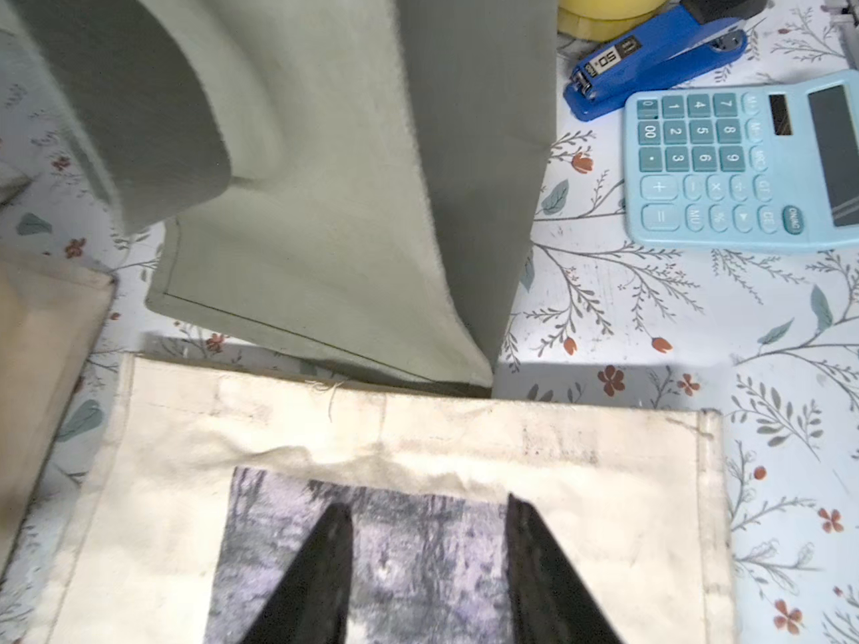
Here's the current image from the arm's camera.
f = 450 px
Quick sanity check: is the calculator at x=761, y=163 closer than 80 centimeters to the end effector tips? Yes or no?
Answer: yes
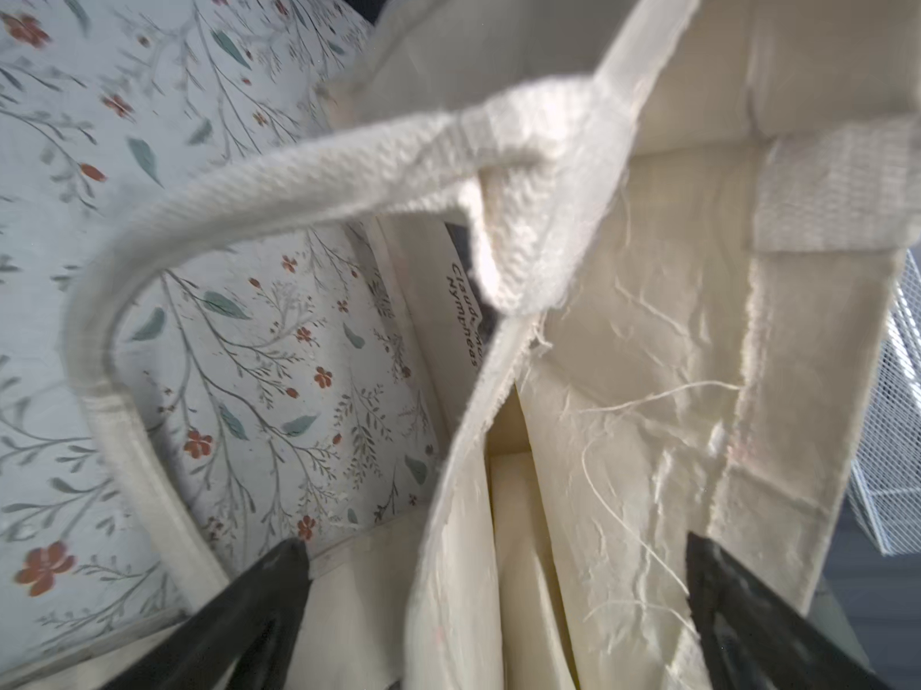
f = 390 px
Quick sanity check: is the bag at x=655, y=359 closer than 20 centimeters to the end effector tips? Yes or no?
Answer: yes
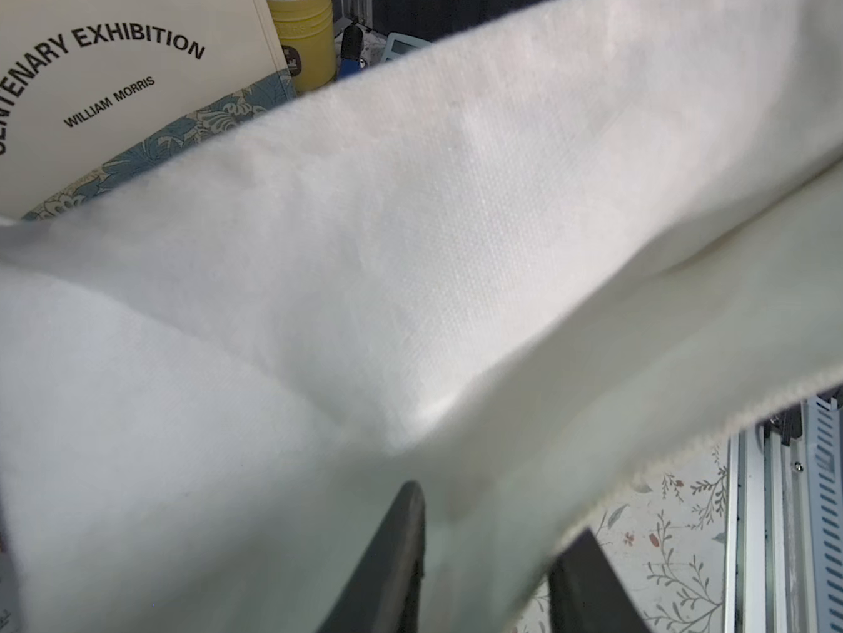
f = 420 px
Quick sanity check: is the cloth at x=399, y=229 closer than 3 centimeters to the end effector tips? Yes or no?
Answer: no
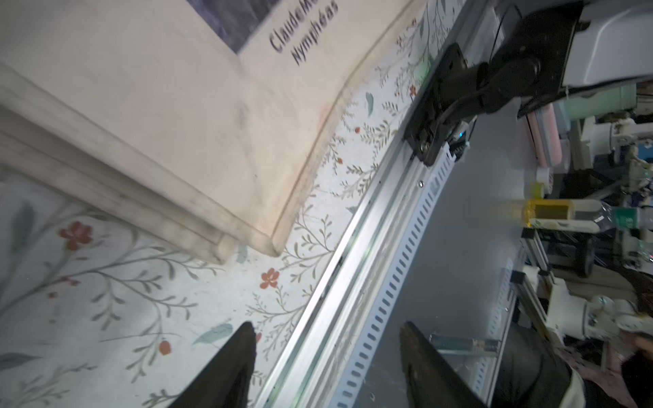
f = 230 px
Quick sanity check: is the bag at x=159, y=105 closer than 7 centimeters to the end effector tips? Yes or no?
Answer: no
